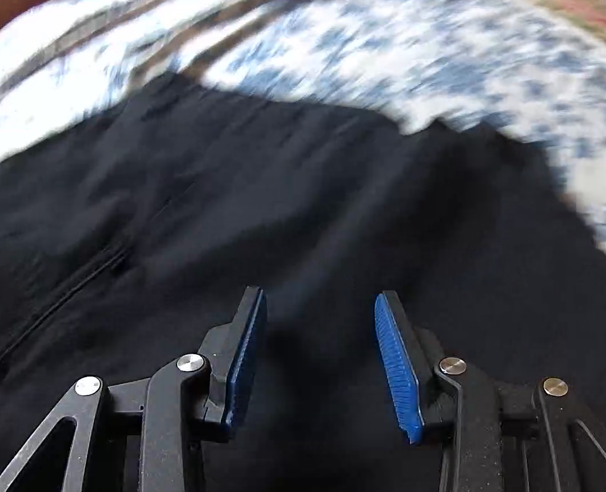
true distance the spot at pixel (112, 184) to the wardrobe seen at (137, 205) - not in view
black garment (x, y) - (272, 199)
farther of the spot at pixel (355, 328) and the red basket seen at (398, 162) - no red basket in this image
